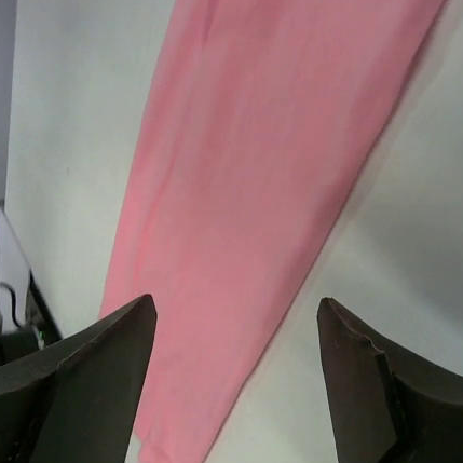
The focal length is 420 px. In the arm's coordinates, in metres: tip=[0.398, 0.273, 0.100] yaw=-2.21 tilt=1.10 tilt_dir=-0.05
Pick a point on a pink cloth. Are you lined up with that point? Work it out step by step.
Pink cloth: pixel (276, 89)
Spot straight below the gripper: (363, 289)
Error right in the picture: about -0.050 m
Error up in the picture: about 0.105 m
Picture right, in the arm's axes = (cos(yaw), sin(yaw)) = (cos(-2.21), sin(-2.21)) = (-0.597, -0.803)
Picture up, in the arm's axes = (-sin(yaw), cos(yaw)) = (0.803, -0.597)
Move = error right * picture right + error up * picture up = -0.050 * (-0.597, -0.803) + 0.105 * (0.803, -0.597) = (0.114, -0.023) m
Goal = tip + move = (0.398, 0.273) + (0.114, -0.023) = (0.512, 0.250) m
Distance to move = sqrt(0.114^2 + (-0.023)^2) = 0.116 m
Lined up (within 0.02 m)? 0.116 >= 0.02, so no
